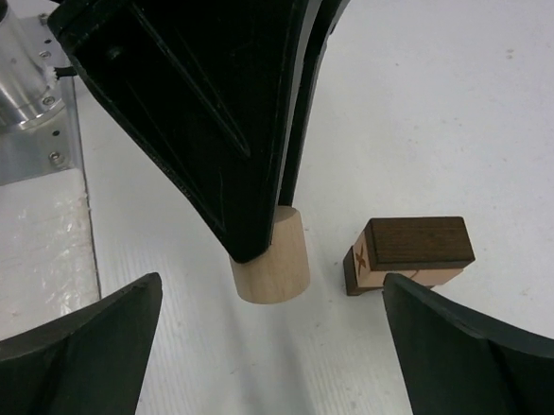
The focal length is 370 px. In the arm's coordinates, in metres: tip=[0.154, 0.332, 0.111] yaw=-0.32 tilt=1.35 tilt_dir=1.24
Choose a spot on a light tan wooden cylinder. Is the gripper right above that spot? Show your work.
Light tan wooden cylinder: pixel (274, 277)
Going straight down, the gripper lands at: (275, 273)
Offset right in the picture ≈ -0.001 m
Offset up in the picture ≈ -0.006 m
Picture right, in the arm's axes = (cos(yaw), sin(yaw)) = (cos(-0.32), sin(-0.32)) = (0.949, -0.315)
Picture up, in the arm's axes = (-sin(yaw), cos(yaw)) = (0.315, 0.949)
Move = offset right × picture right + offset up × picture up = -0.001 × (0.949, -0.315) + (-0.006) × (0.315, 0.949) = (-0.003, -0.005) m
New position = tip + move = (0.154, 0.332) + (-0.003, -0.005) = (0.151, 0.327) m
Distance to move = √((-0.003)² + (-0.005)²) = 0.006 m
Lined up (within 0.02 m)? 0.006 < 0.02, so yes
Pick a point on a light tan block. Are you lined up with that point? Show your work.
Light tan block: pixel (432, 277)
Going straight down, the gripper lands at: (275, 273)
Offset right in the picture ≈ 0.106 m
Offset up in the picture ≈ 0.030 m
Picture right, in the arm's axes = (cos(yaw), sin(yaw)) = (cos(-0.32), sin(-0.32)) = (0.949, -0.315)
Picture up, in the arm's axes = (-sin(yaw), cos(yaw)) = (0.315, 0.949)
Move = offset right × picture right + offset up × picture up = 0.106 × (0.949, -0.315) + 0.030 × (0.315, 0.949) = (0.110, -0.005) m
New position = tip + move = (0.154, 0.332) + (0.110, -0.005) = (0.264, 0.327) m
Distance to move = √(0.110² + (-0.005)²) = 0.110 m
Lined up (within 0.02 m)? 0.110 ≥ 0.02, so no
